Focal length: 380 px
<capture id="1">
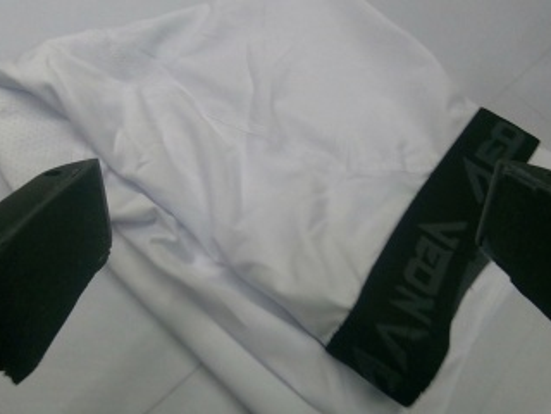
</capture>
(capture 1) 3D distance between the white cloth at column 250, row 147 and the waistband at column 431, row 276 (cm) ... 10.1
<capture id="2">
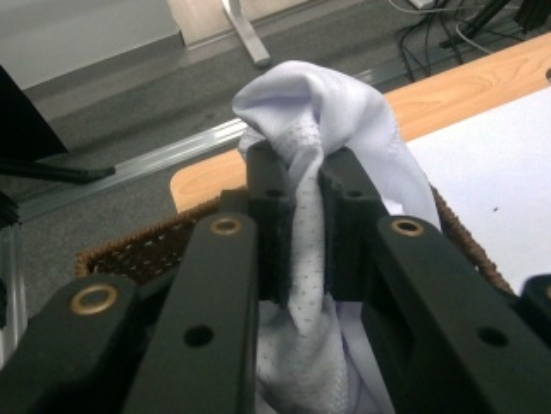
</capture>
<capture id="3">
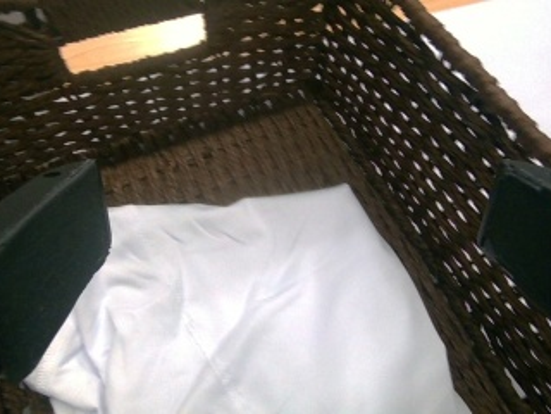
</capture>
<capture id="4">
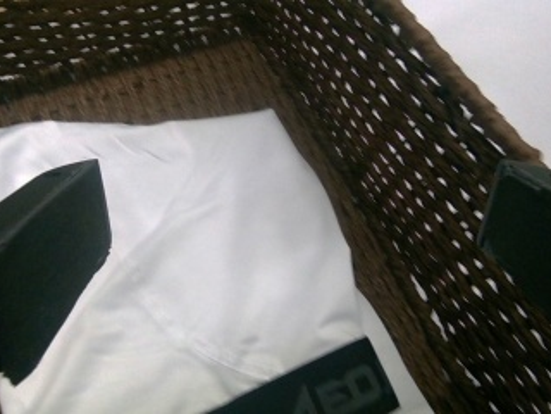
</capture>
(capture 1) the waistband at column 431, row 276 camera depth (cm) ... 15.9
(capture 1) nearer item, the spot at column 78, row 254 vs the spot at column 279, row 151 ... spot at column 78, row 254
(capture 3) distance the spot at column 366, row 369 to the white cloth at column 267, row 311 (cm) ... 6.0
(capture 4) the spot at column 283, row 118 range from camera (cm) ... 27.3
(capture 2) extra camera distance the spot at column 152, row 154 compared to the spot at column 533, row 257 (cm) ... 97.8
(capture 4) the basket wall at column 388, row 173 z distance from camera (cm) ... 21.2
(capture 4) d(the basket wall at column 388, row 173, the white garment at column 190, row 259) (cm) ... 12.1
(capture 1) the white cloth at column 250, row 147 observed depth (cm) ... 18.3
